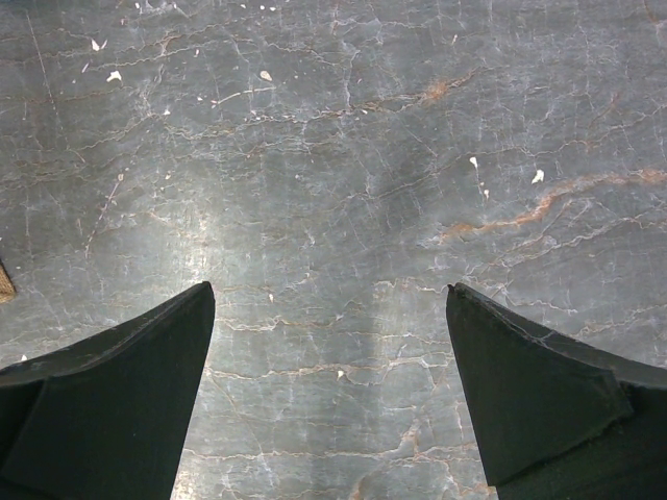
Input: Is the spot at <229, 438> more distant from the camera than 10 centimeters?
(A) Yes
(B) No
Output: A
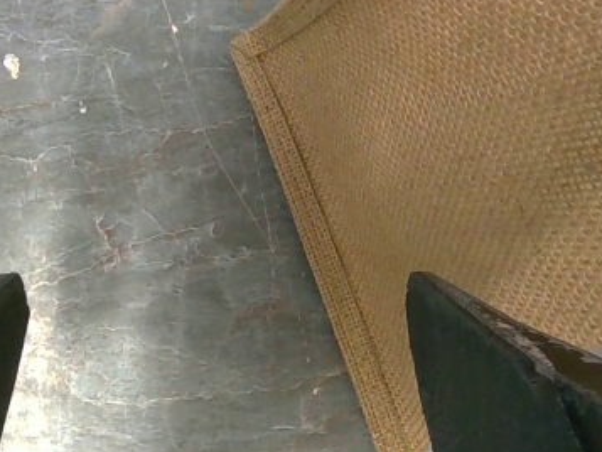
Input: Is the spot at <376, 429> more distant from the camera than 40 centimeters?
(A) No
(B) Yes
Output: A
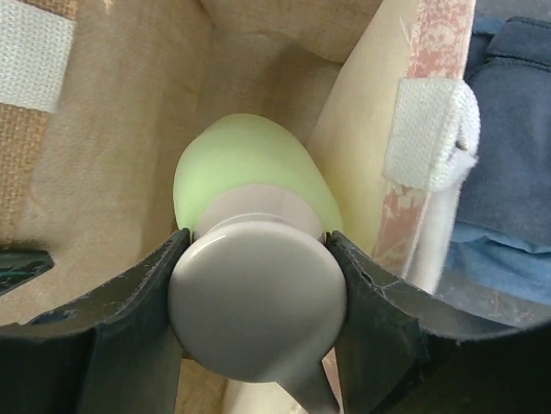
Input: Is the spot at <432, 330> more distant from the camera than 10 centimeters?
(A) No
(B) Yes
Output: A
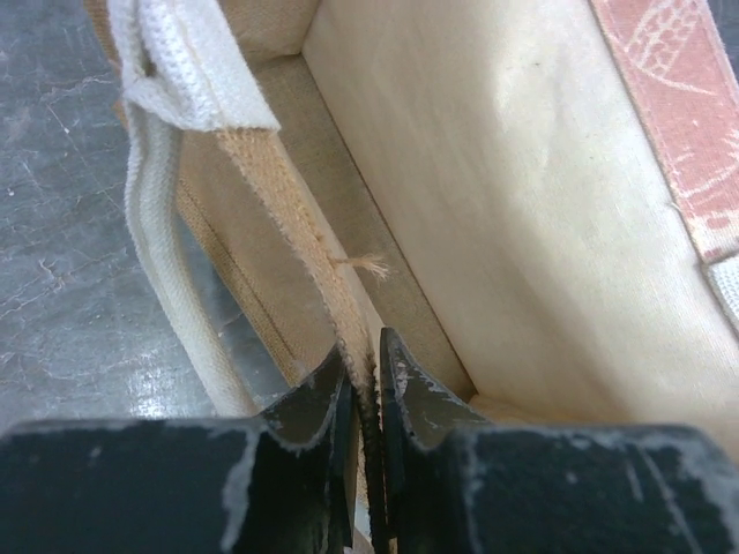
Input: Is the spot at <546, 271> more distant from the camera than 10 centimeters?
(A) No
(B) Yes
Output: B
